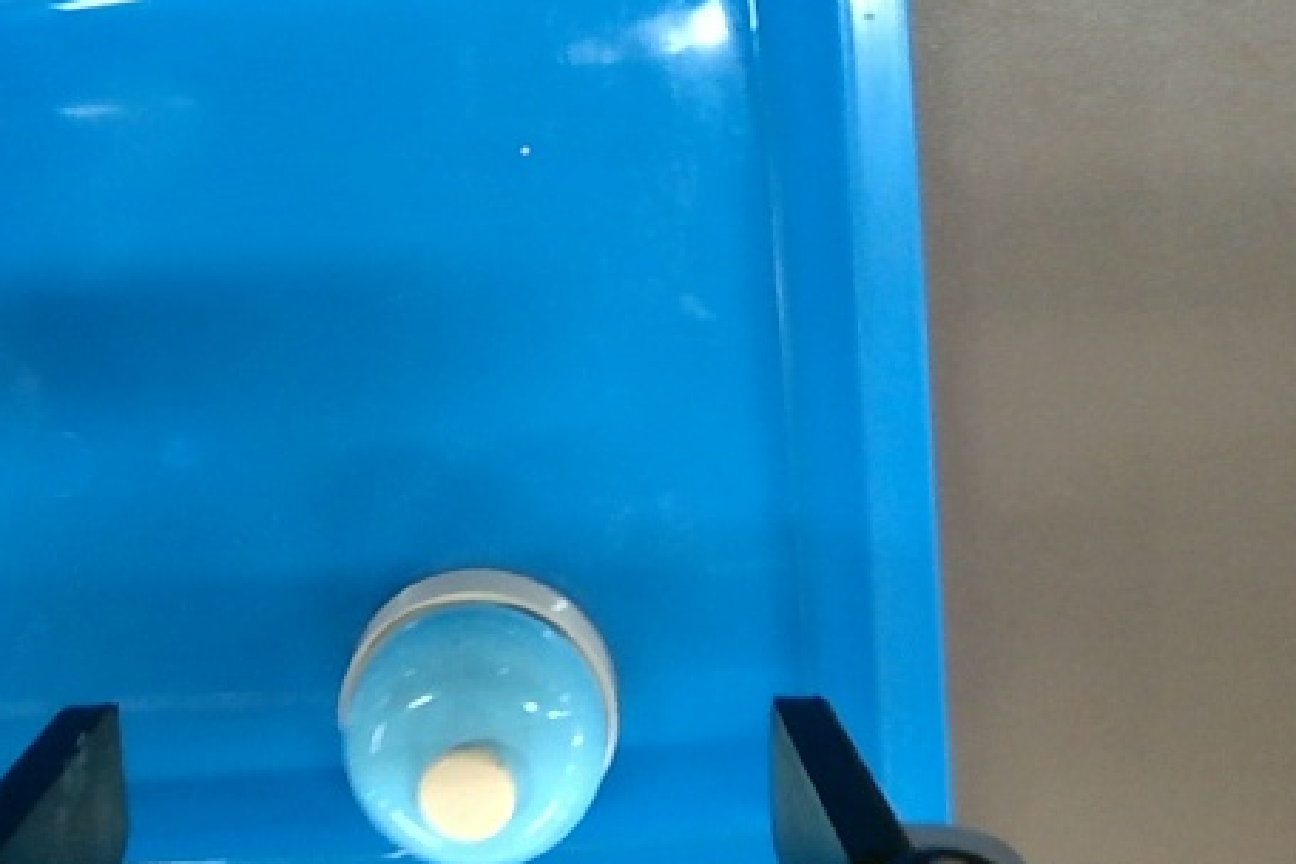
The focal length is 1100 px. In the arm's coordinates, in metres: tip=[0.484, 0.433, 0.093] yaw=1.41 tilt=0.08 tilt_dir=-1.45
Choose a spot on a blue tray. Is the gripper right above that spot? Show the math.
Blue tray: pixel (160, 243)
Spot straight below the gripper: (501, 517)
Error right in the picture ≈ -0.077 m
Error up in the picture ≈ 0.065 m
Picture right, in the arm's axes = (cos(yaw), sin(yaw)) = (cos(1.41), sin(1.41)) = (0.160, 0.987)
Picture up, in the arm's axes = (-sin(yaw), cos(yaw)) = (-0.987, 0.160)
Move = error right × picture right + error up × picture up = -0.077 × (0.160, 0.987) + 0.065 × (-0.987, 0.160) = (-0.076, -0.066) m
Target = tip + move = (0.484, 0.433) + (-0.076, -0.066) = (0.408, 0.367) m
Length of the move = √((-0.076)² + (-0.066)²) = 0.101 m
Lined up (within 0.02 m)? 0.101 ≥ 0.02, so no
